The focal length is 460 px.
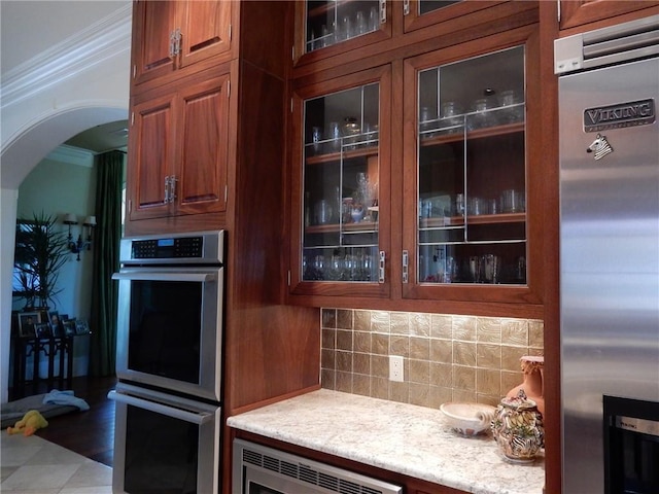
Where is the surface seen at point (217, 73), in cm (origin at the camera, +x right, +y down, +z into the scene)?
(-46, -72, 192)

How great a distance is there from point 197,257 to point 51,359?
4749mm

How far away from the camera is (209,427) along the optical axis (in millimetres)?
1781

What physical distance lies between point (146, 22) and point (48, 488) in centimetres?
290

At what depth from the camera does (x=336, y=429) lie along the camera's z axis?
1652mm

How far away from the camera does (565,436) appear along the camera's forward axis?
3.53ft

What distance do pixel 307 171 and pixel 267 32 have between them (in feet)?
2.04

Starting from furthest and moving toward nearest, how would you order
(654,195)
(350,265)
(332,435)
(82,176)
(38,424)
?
(82,176)
(38,424)
(350,265)
(332,435)
(654,195)

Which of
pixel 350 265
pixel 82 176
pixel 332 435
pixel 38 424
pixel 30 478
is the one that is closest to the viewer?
pixel 332 435

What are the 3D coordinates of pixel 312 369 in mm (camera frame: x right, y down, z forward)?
(-80, 582, 2193)

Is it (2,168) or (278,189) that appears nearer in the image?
(278,189)

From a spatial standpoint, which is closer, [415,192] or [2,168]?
[415,192]

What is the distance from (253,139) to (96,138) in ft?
15.6

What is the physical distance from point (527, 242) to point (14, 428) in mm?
4442

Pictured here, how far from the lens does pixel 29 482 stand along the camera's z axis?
307 centimetres

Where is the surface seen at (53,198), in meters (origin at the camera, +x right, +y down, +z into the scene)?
(-3.63, -0.64, 6.08)

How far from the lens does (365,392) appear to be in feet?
6.92

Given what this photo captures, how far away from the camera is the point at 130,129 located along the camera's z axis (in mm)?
2266

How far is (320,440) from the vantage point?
1538 millimetres

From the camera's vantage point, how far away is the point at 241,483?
1716 mm

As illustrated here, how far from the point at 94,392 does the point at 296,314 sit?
14.6 ft

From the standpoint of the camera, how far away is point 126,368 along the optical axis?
6.95 ft
